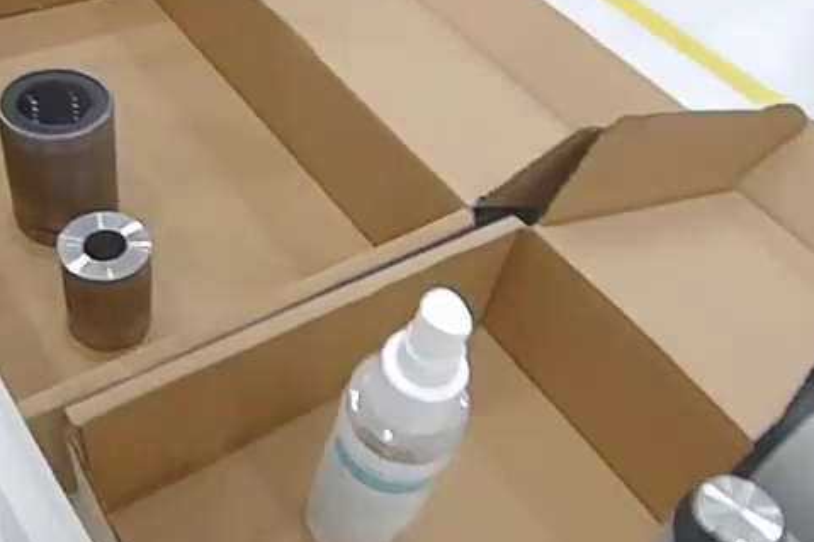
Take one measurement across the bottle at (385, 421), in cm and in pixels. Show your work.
Actual span ≈ 3.9 cm
Edges: (338, 405), (457, 446)
Span in pixels = √((457 − 338)² + (446 − 405)²) = 126 px
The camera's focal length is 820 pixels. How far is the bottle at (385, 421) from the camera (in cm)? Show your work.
Depth = focal length × actual span ÷ span in pixels = 820 × 3.9 ÷ 126 = 25.4 cm
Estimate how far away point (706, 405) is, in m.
0.31
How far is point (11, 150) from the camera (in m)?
0.35
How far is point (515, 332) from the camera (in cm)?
38.1
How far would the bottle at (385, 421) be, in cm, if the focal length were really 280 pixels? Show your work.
Depth = focal length × actual span ÷ span in pixels = 280 × 3.9 ÷ 126 = 8.7 cm
